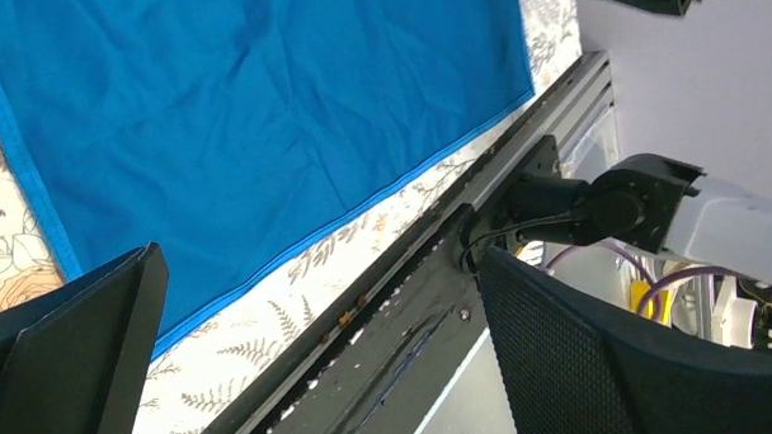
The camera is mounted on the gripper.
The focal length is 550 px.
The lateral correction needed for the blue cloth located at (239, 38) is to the left.
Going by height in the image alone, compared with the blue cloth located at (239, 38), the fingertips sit lower.
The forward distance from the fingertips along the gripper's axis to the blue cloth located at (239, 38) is 18 cm.
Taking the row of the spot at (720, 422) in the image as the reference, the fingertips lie above it.
